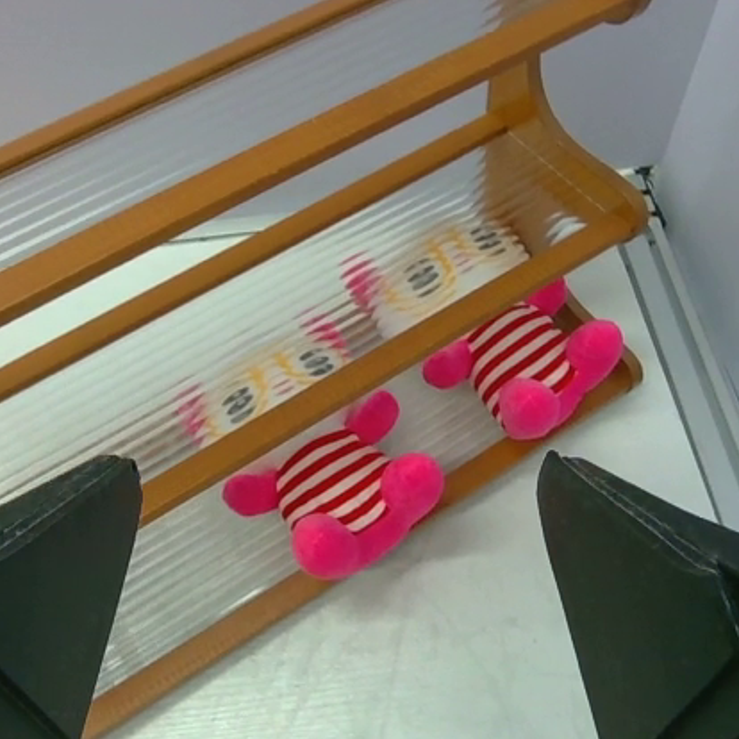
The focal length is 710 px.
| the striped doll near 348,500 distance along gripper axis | 14.1cm |
